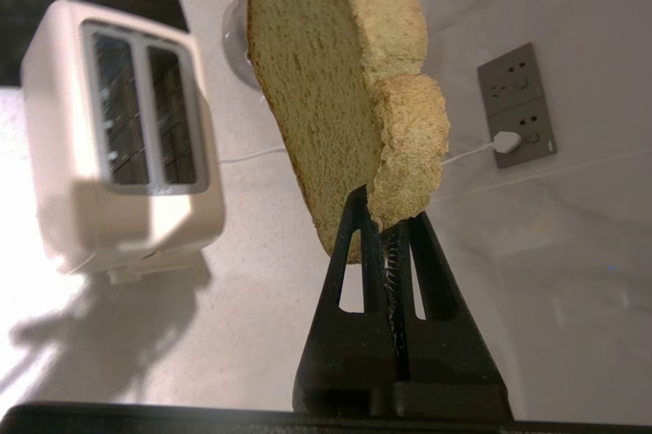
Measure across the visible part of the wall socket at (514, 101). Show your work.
Actual span ≈ 16.8 cm
Edge pixels: (503, 54), (528, 160)
Span in pixels = sqrt((528 - 503)^2 + (160 - 54)^2) = 109 px
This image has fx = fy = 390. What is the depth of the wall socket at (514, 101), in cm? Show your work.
Depth = focal length * actual span / span in pixels = 390 * 16.8 / 109 = 60.1 cm
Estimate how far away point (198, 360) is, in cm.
49.0
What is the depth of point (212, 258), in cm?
52.7
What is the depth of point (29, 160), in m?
0.402
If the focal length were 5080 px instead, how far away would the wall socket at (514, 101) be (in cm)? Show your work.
Depth = focal length * actual span / span in pixels = 5080 * 16.8 / 109 = 783.0 cm
